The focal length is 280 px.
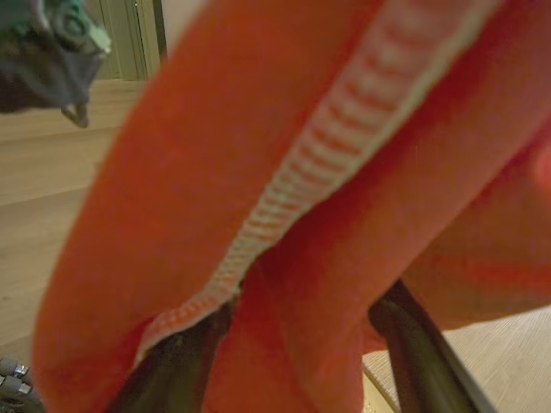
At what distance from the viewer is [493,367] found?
1.903ft

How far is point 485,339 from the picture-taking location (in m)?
0.644

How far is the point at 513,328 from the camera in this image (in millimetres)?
671

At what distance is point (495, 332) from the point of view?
2.164ft
